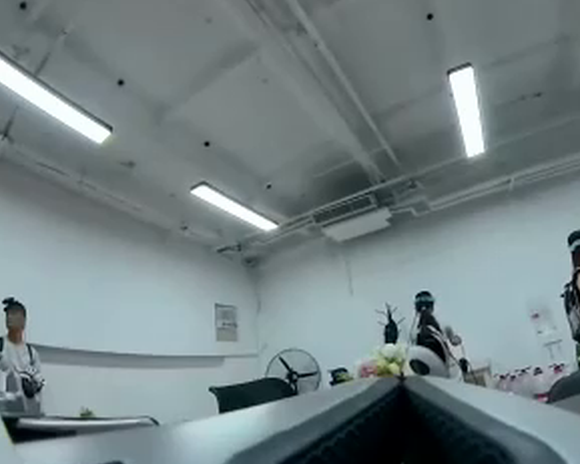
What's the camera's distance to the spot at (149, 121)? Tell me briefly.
Depth: 299 cm.

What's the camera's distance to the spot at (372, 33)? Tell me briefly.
Depth: 232 cm.

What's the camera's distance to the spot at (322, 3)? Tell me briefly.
Depth: 209 cm.

